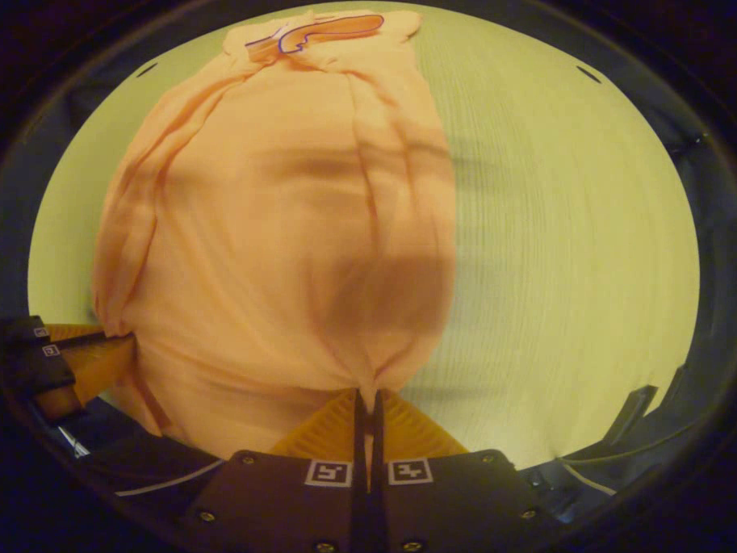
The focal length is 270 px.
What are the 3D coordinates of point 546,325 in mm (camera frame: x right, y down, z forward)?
(109, 33, 129)

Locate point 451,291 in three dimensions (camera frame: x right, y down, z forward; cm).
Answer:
(4.4, 0.8, 13.0)

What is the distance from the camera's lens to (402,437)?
8.2 centimetres

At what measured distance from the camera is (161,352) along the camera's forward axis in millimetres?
130

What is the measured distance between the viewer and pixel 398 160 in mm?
132

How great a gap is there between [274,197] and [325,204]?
30 millimetres

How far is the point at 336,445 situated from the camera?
77 mm

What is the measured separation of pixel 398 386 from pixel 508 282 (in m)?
0.090

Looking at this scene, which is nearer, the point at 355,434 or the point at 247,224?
the point at 355,434

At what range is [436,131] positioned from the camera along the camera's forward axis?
0.437ft

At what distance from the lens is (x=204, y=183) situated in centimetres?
13.2

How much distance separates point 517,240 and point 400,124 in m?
0.105

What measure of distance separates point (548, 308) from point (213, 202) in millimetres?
218

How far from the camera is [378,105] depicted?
0.443 ft

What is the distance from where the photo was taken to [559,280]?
5.13 inches

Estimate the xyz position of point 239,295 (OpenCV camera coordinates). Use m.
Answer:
(-0.071, 0.012, 0.129)

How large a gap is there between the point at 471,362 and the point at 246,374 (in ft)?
0.425

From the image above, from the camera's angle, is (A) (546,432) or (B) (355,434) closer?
(B) (355,434)

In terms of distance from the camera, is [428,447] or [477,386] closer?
[428,447]

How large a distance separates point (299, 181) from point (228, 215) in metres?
0.047

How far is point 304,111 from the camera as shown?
13.6cm
